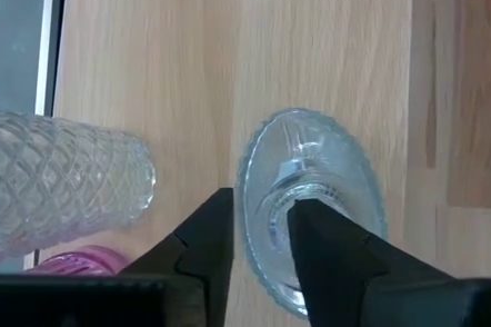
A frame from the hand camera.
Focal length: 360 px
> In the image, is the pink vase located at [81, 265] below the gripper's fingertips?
Yes
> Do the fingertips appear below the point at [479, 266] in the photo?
No
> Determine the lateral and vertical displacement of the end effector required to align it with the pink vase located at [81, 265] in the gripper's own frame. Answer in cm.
Left by 9 cm; down by 6 cm
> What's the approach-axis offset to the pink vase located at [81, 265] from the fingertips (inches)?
Around 2 in
